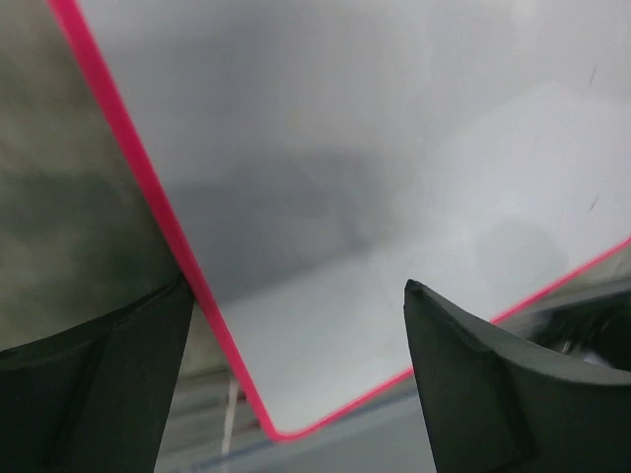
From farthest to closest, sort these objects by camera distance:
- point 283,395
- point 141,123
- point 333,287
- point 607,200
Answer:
point 607,200
point 283,395
point 333,287
point 141,123

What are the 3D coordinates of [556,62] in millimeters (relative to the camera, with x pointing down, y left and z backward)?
(-80, -110, -173)

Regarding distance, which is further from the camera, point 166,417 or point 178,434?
point 178,434

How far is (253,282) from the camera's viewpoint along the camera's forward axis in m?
0.16

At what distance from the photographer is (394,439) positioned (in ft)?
1.08

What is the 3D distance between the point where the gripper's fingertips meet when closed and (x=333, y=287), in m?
0.04

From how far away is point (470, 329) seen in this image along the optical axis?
9.2 centimetres

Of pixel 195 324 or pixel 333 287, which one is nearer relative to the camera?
pixel 195 324

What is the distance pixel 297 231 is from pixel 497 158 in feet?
0.36

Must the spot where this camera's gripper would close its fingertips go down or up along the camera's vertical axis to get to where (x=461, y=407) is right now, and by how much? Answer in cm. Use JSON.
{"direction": "down", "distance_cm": 2.1}

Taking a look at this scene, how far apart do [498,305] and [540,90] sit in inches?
6.33

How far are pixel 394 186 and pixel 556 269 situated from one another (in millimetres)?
202

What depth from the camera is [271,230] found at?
0.499 feet

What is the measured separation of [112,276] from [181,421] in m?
0.10

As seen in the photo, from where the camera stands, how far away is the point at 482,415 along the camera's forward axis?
0.08 metres

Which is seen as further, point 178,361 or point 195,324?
point 195,324

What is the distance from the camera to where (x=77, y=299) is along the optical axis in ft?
0.43

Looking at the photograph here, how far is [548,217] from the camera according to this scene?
0.24 m

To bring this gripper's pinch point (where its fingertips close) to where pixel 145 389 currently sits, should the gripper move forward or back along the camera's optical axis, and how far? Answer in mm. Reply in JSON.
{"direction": "back", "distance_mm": 44}

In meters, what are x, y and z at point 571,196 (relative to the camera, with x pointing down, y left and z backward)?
(-0.027, -0.165, -0.245)

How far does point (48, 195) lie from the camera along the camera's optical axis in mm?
110

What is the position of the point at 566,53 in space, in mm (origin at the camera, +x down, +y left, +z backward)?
(-84, -114, -173)

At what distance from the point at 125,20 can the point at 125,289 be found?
0.09 m

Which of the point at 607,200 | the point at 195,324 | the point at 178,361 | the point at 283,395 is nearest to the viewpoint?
the point at 178,361

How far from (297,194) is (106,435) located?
3.80 inches

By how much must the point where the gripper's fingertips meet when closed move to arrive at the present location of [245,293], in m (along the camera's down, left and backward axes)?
(0.005, 0.023, -0.015)

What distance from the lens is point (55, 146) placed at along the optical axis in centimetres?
10.4
